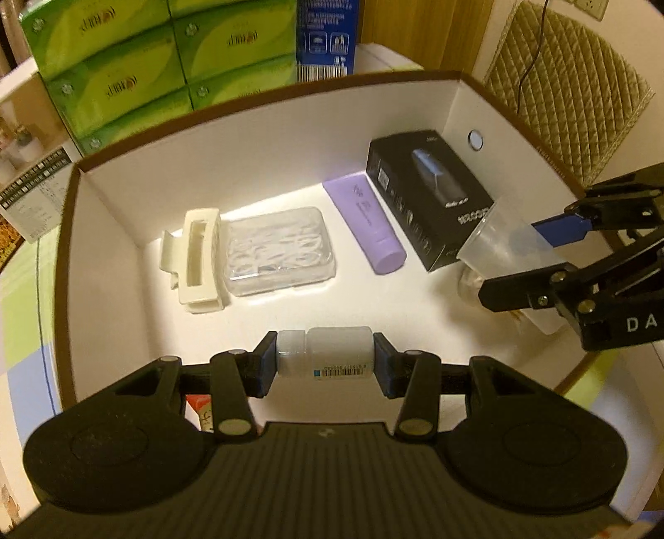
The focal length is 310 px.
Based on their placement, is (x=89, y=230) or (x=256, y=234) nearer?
(x=89, y=230)

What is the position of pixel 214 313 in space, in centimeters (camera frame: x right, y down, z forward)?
(-9.1, 3.8, 23.6)

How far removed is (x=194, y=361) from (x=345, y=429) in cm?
19.1

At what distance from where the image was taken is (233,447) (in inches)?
2.12

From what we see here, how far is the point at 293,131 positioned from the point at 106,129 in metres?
0.21

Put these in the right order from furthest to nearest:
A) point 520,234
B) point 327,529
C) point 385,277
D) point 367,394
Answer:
point 385,277 → point 367,394 → point 520,234 → point 327,529

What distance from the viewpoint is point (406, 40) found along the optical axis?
0.48 m

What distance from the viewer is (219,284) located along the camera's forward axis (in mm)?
238

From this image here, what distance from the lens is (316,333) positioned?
0.13 m

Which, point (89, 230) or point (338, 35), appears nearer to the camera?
point (89, 230)

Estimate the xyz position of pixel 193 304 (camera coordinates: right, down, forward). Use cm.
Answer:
(-10.3, 3.0, 22.2)

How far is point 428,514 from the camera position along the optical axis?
37 millimetres

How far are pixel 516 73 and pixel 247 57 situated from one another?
746 millimetres

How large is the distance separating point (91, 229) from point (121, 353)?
0.09 metres

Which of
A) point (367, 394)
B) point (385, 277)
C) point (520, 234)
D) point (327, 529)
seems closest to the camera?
point (327, 529)

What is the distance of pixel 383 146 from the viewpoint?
272 millimetres

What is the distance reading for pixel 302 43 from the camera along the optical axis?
12.44 inches

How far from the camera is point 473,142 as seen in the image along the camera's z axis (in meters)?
0.27

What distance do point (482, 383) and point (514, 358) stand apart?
192 millimetres

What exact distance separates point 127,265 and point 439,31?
0.76 meters

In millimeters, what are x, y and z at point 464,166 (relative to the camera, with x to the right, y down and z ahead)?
(132, -95, 265)

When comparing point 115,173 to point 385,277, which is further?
point 385,277

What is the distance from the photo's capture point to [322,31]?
0.30 meters
